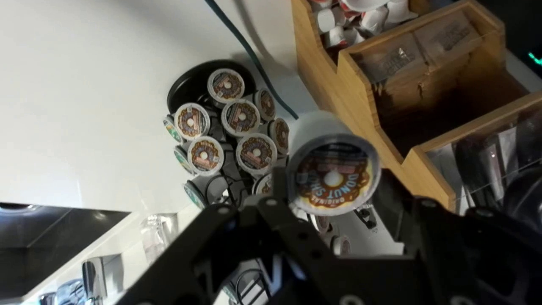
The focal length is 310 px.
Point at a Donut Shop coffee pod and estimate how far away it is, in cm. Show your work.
Location: (206, 151)
Endpoints: (196, 138), (216, 173)
Apparent size = sqrt((216 - 196)^2 + (173 - 138)^2) = 40 px
Physical size ≈ 5.1 cm
Distance from the camera = focal length * physical size / apparent size = 310 * 5.1 / 40 = 39.5 cm
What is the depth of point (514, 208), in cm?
32.4
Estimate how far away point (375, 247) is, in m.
1.00
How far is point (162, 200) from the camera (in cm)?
75.9
